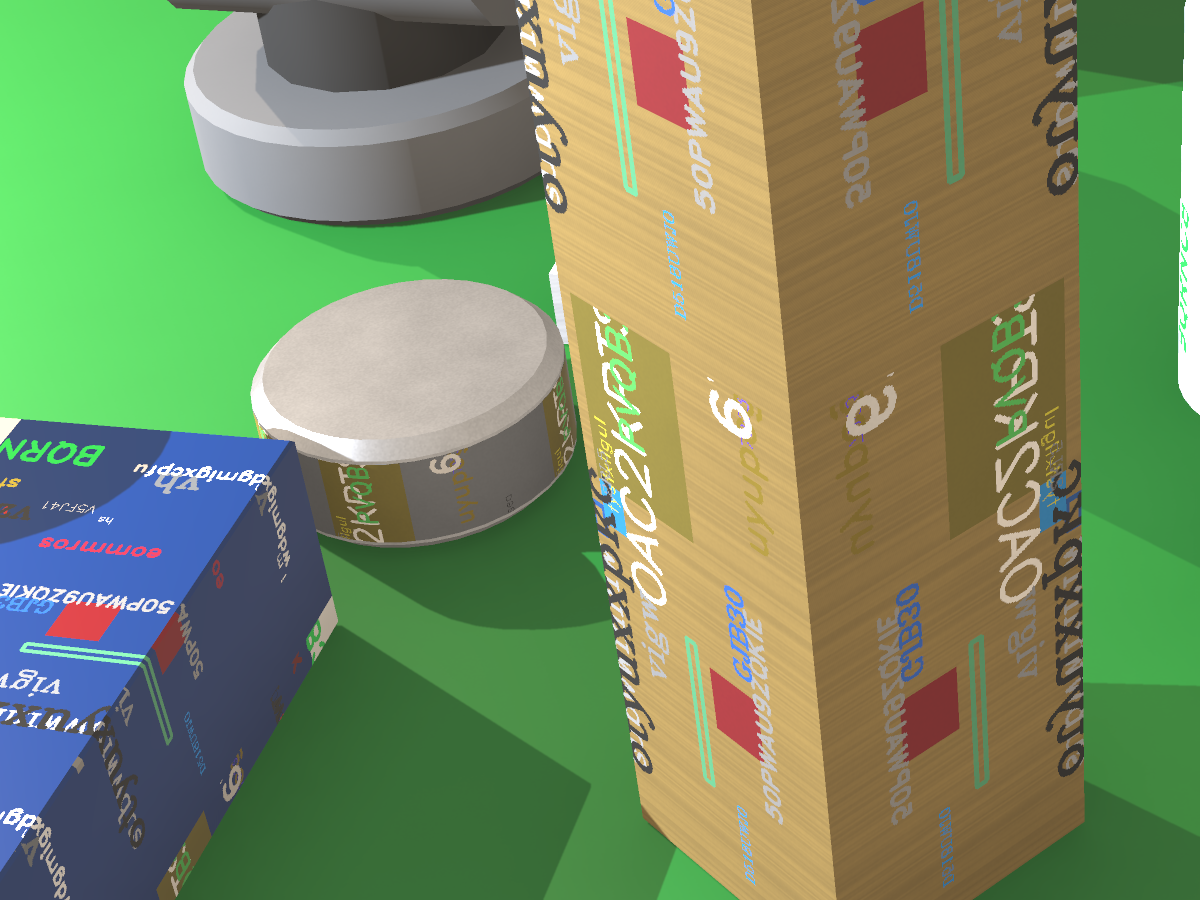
The depth of pixel (319, 482) is 62.0 cm.
From the viewpoint of this photo, pixel (1070, 397) is 45.2 cm away.
Looking through the camera, the can near (420, 410) is about 61.8 cm away.
Measured from the camera, the closer of pixel (140, 441) and pixel (810, 0) is pixel (810, 0).
The camera sees pixel (20, 609) at a depth of 53.2 cm.
From the viewpoint of this photo, pixel (501, 131) is 76.2 cm away.
Seen from the camera, pixel (479, 470) lies at a depth of 61.6 cm.
